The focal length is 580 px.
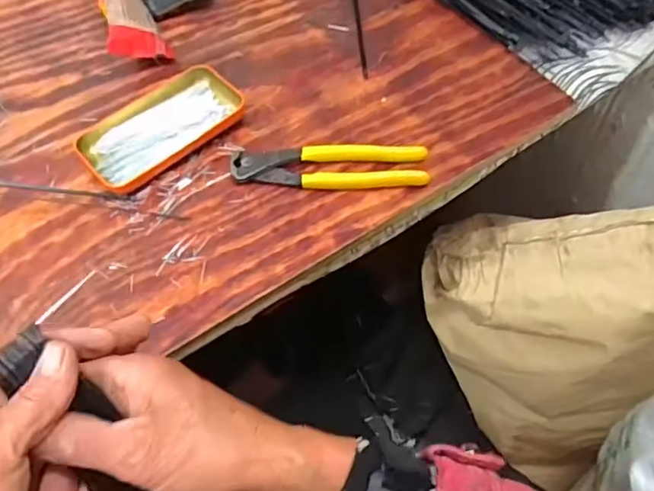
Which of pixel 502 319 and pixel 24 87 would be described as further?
pixel 502 319

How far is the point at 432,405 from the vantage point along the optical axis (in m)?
1.206

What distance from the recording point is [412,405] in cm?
120.5

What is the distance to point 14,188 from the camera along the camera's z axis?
1.680ft

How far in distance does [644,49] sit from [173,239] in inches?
20.57

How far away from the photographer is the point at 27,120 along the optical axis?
0.562 metres

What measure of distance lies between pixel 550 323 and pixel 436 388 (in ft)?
1.901

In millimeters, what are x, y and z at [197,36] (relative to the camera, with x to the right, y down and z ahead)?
(-137, -220, 618)

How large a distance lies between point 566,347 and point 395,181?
34.8cm

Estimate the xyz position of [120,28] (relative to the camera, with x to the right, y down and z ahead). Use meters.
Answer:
(-0.202, -0.212, 0.573)

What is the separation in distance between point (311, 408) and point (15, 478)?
85.1 cm

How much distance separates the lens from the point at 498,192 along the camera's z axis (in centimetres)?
105.6

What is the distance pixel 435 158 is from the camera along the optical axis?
0.513m

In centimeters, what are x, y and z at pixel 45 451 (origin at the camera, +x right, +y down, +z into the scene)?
(-13.6, 10.0, 28.3)

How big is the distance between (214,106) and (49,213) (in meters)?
0.172

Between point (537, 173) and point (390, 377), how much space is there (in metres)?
0.498

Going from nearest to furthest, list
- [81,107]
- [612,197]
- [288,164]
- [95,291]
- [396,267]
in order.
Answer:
[95,291], [288,164], [81,107], [612,197], [396,267]

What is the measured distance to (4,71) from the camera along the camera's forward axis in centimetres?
60.3

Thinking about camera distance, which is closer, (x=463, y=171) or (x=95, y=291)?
(x=95, y=291)

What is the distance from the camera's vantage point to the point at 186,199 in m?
0.501

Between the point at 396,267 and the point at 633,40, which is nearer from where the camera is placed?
the point at 633,40

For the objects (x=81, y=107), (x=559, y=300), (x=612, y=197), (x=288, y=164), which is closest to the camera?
(x=288, y=164)

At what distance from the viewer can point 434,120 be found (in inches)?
21.57
